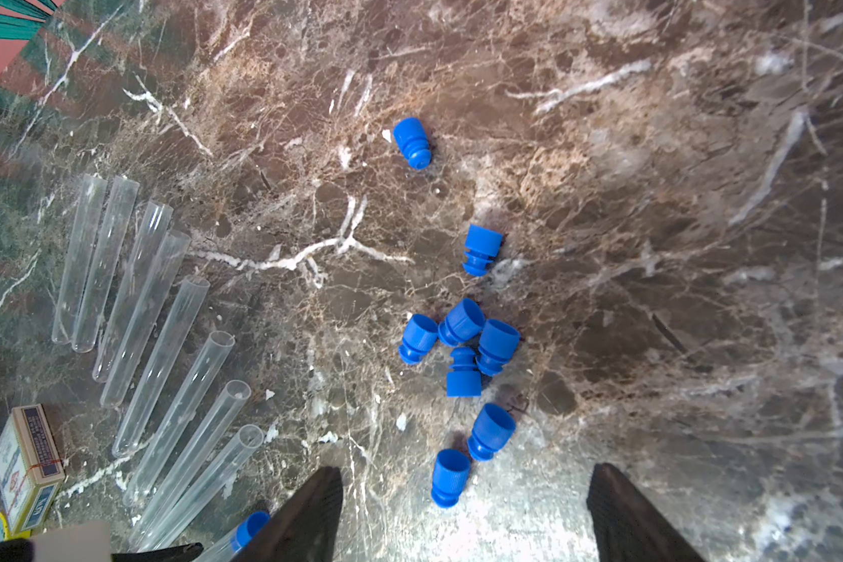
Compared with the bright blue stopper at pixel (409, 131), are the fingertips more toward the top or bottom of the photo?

bottom

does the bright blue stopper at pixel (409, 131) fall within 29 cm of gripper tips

yes

